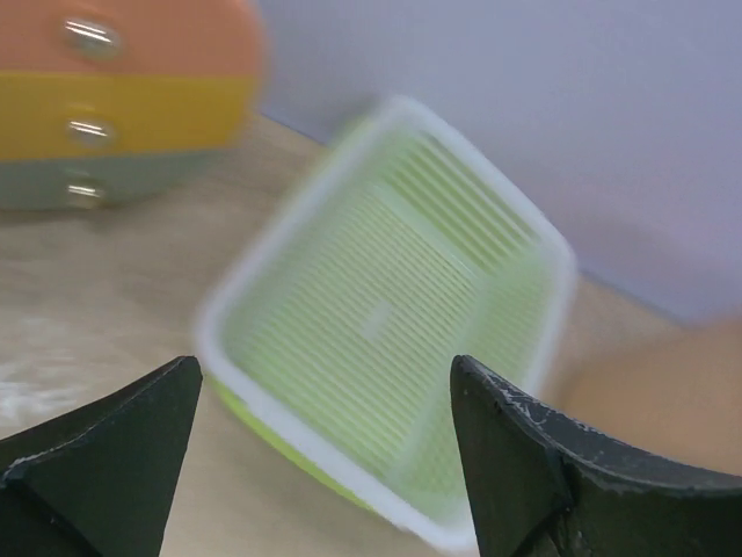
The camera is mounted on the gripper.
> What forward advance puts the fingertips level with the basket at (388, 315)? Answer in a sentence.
The gripper's remaining advance to be level with the basket at (388, 315) is 238 millimetres.
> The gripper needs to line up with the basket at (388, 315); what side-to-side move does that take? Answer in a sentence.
The left/right displacement of the basket at (388, 315) relative to the tool tip is 45 millimetres right.
